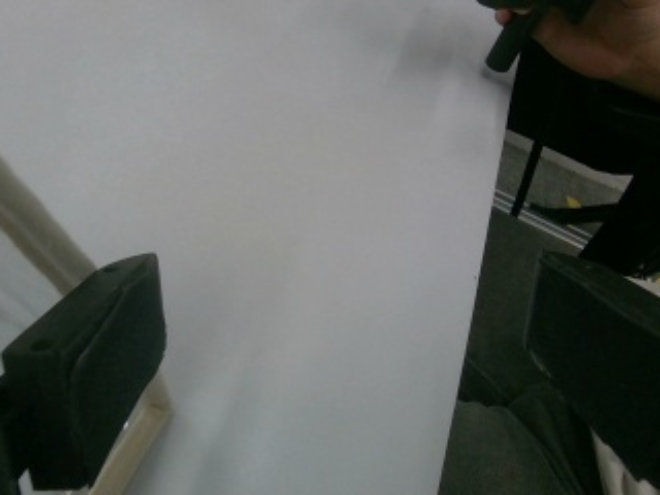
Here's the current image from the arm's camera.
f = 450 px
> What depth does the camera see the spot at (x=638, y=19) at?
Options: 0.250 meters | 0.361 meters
0.361 meters
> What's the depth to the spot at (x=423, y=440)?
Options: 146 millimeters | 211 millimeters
211 millimeters
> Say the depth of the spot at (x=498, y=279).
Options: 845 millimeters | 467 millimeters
467 millimeters
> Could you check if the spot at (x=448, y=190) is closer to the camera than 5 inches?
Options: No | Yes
No
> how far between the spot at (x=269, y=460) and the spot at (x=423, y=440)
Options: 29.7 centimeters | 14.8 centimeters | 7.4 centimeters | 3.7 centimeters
7.4 centimeters
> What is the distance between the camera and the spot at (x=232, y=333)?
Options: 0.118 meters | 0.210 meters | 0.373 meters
0.210 meters
